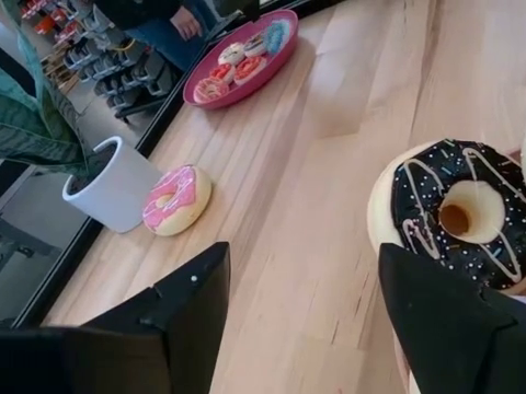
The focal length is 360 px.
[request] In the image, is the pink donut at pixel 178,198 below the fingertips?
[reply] No.
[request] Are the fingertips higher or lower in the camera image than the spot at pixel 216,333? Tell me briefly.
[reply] The fingertips are higher in the camera image.
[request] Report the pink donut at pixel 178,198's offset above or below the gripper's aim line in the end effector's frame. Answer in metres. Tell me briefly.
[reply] You'd move 0.063m down.
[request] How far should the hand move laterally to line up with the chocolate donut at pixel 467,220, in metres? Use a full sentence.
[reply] The lateral move that lines the hand up with the chocolate donut at pixel 467,220 is 0.083m right.
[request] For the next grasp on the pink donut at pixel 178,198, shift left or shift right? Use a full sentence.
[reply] In this image, the pink donut at pixel 178,198 sits on the gripper's left.
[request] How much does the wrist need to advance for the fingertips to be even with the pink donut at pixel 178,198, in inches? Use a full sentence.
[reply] The approach depth from the fingertips to the pink donut at pixel 178,198 is about 9.2in.
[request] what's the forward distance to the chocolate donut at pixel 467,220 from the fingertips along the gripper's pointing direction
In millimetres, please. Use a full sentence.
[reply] The chocolate donut at pixel 467,220 lies ahead of the gripper tips, along the gripper axis, by 61mm.
